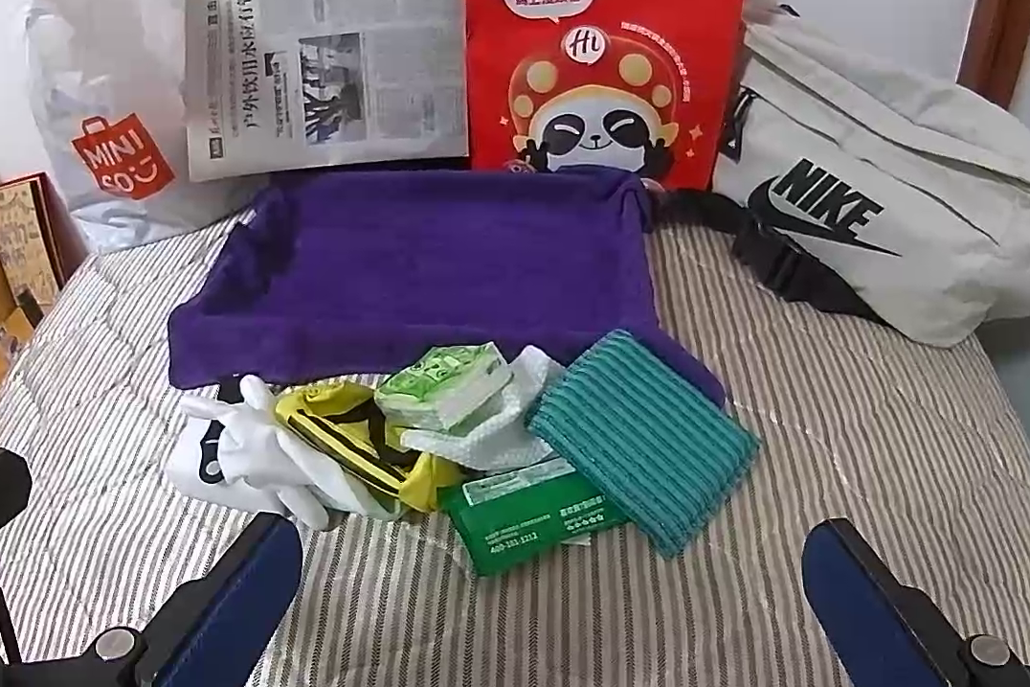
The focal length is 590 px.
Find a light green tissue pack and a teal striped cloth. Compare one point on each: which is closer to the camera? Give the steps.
Light green tissue pack: at (436, 392), depth ~ 29.9 cm
Teal striped cloth: at (623, 418), depth ~ 33.3 cm
Comparison: 29.9 < 33.3
Closer to the camera: light green tissue pack
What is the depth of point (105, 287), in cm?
46.8
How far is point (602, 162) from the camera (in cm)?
52.1
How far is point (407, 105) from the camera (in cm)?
49.1
